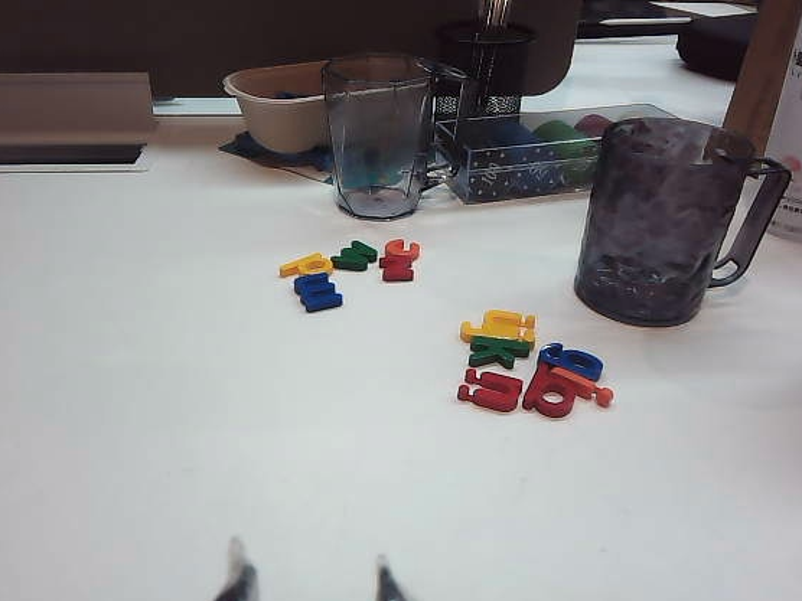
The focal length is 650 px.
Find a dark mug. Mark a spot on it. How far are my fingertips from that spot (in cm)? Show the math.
Where the fingertips would meet: at (313, 574), depth ≈ 9.6 cm
Dark mug: at (670, 180), depth ≈ 33.1 cm
Ahead = object depth − fingertip depth = 33.1 − 9.6 = 23.5 cm
Right of the fingertips ≈ 15.7 cm
Down from the fingertips ≈ -10.7 cm
Total distance = √(ahead² + right² + down²) = √(23.5² + 15.7² + (-10.7)²) = 30.2 cm
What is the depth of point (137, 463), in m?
0.288
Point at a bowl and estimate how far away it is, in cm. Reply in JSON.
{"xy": [281, 123], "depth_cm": 53.9}
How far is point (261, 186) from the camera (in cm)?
53.7
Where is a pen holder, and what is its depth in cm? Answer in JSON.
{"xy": [489, 55], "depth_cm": 57.5}
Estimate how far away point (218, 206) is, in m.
0.505
